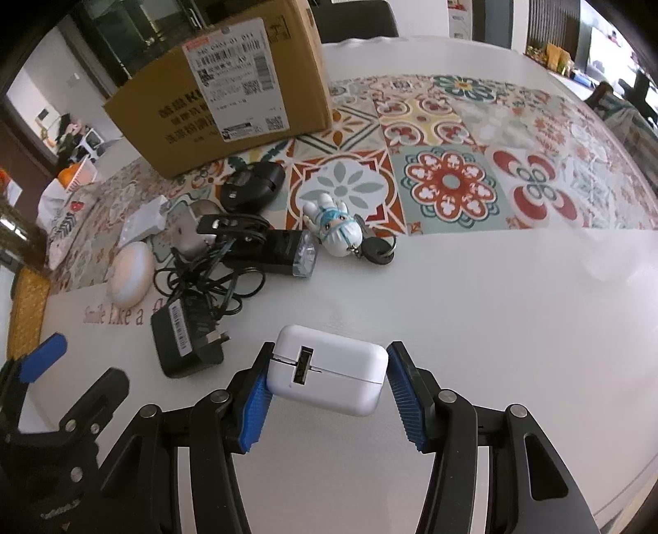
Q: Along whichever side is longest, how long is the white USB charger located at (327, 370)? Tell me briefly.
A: Estimated 4.2 cm.
